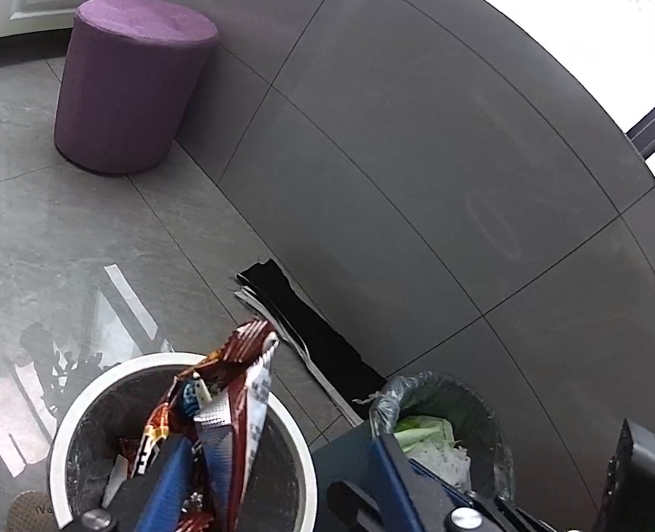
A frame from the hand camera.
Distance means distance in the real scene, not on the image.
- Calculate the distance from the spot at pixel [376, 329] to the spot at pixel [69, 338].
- about 0.58 m
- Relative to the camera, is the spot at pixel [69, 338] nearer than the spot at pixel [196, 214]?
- yes
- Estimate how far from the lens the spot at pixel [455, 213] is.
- about 0.63 m
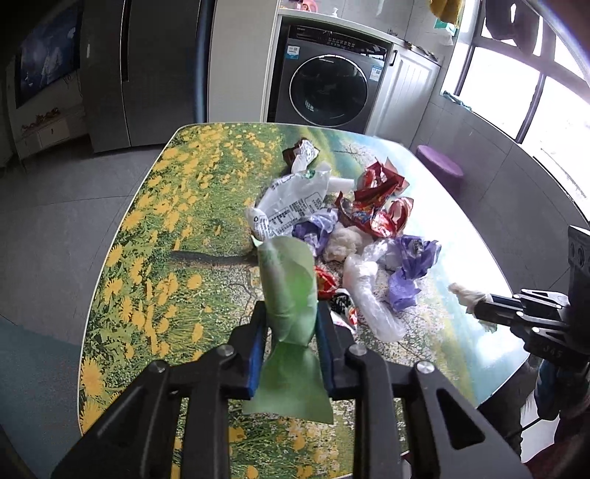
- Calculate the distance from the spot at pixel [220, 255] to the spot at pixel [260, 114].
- about 1.20 m
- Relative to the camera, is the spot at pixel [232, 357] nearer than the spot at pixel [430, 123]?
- yes
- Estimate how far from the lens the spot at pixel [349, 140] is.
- about 0.47 m
